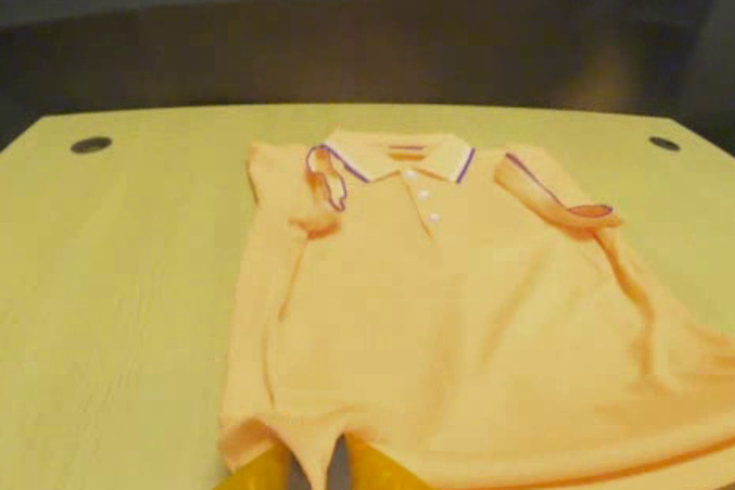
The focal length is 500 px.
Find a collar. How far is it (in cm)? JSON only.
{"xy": [361, 149], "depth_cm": 58.7}
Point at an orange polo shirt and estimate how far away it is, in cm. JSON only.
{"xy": [460, 331], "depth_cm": 32.5}
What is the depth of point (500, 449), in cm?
23.6
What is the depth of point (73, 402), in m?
0.27
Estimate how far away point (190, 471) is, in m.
0.23
